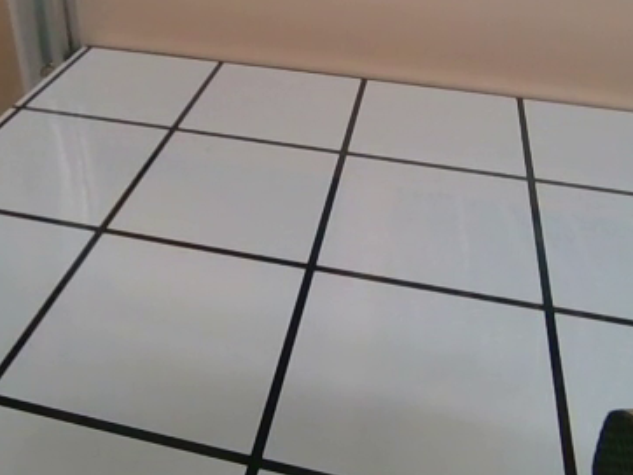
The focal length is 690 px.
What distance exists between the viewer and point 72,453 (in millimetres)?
226

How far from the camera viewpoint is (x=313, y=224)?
333mm

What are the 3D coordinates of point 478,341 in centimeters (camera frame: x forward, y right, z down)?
(28.0, 6.2, 4.0)

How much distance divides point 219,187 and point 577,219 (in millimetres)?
178

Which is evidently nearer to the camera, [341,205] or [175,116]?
[341,205]

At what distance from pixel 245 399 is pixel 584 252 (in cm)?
17.6

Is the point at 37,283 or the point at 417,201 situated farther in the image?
the point at 417,201

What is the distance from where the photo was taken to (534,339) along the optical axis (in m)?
0.28

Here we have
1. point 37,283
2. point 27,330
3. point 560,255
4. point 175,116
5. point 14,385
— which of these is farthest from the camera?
point 175,116

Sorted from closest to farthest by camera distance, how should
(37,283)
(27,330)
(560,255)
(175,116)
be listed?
(27,330), (37,283), (560,255), (175,116)

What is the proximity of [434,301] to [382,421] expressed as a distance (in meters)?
0.07

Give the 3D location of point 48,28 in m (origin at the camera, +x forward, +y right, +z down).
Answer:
(0.480, -0.196, -0.153)

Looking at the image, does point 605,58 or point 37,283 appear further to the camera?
point 605,58

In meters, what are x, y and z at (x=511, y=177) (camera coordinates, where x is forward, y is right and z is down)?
(0.377, 0.103, -0.033)

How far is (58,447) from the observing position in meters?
0.23

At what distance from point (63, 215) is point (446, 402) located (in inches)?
7.66

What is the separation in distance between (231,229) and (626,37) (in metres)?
0.29

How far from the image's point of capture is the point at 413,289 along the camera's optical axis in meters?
0.30

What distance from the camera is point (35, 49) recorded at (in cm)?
47.8

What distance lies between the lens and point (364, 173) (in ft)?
1.22

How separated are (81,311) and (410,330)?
5.22 inches

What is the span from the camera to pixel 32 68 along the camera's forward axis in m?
0.48

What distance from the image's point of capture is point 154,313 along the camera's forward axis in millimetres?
279
